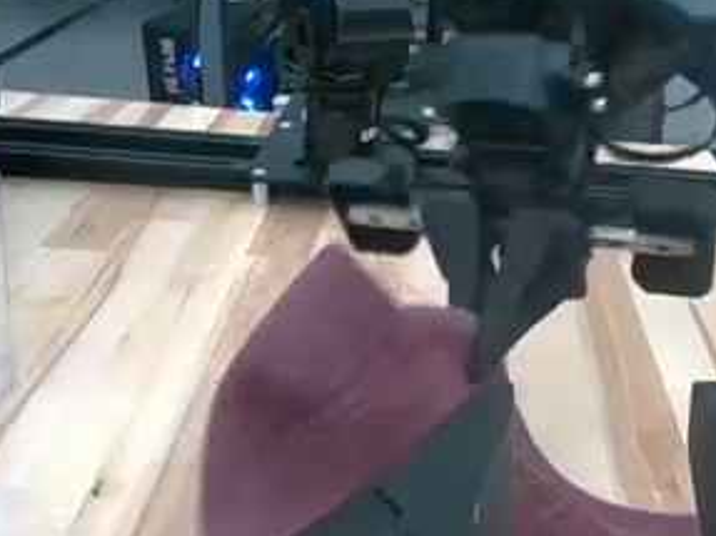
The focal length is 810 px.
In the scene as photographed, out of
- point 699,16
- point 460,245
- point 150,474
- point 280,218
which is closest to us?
point 699,16

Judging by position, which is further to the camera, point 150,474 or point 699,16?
point 150,474

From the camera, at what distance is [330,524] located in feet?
0.225

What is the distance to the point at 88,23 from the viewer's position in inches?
163.54

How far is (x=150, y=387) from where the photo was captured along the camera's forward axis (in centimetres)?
45.6

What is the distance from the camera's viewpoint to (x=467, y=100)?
0.317 meters

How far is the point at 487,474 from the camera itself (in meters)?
0.076

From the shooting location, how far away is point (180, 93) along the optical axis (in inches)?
101.95

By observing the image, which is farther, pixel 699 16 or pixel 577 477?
pixel 577 477

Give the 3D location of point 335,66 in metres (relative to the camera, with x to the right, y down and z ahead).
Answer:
(-0.014, -0.146, 0.602)

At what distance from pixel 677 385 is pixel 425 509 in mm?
423

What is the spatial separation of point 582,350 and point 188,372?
227mm

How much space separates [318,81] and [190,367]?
247mm

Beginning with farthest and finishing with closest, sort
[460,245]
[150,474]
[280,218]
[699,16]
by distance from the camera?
[280,218] → [150,474] → [460,245] → [699,16]

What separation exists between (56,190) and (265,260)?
0.191m

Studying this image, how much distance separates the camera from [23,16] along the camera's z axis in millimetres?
4223

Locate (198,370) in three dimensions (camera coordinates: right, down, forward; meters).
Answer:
(-0.084, 0.056, 0.469)

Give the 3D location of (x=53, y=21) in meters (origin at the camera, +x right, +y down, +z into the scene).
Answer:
(-1.380, -1.151, 4.157)

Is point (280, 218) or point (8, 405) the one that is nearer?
point (8, 405)

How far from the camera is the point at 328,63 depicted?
59.5 centimetres

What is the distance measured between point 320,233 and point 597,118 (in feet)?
1.071

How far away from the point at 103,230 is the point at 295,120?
0.196 metres

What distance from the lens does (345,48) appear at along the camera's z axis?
22.96 inches
